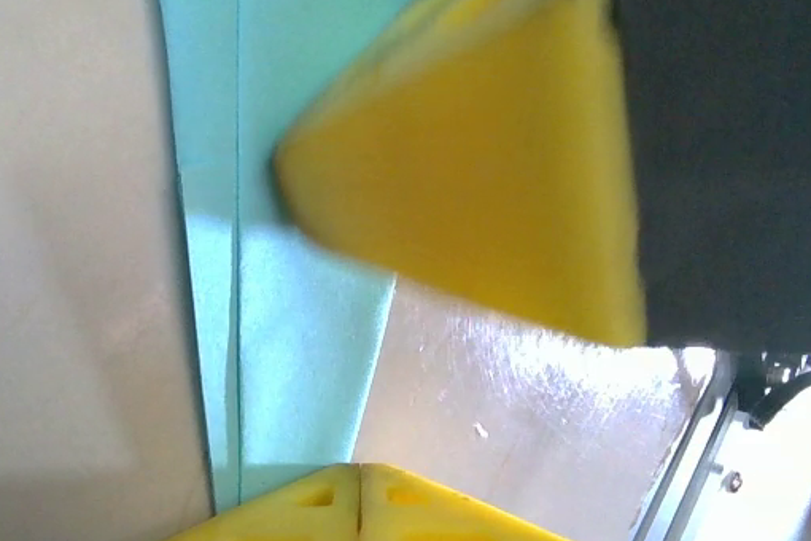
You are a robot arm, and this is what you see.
How far does the light-blue paper at pixel (293, 346) sit to either side of the jaws, in centimetres?
=> Left: 0.9 centimeters
Find the depth of the light-blue paper at pixel (293, 346). Report lengths in centimetres.
=> Approx. 8.3 centimeters
